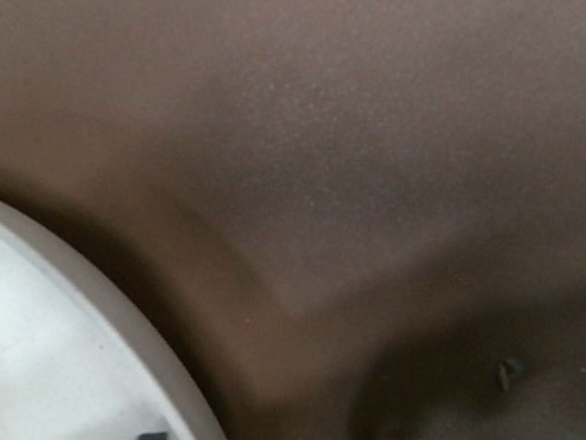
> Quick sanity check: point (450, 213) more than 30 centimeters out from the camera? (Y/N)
N
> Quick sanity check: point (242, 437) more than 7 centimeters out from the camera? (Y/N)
Y
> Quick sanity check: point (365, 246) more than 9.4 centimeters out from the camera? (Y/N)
Y
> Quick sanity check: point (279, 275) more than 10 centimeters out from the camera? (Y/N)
Y
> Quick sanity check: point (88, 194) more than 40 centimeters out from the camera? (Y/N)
N
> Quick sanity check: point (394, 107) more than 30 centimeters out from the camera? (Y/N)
N
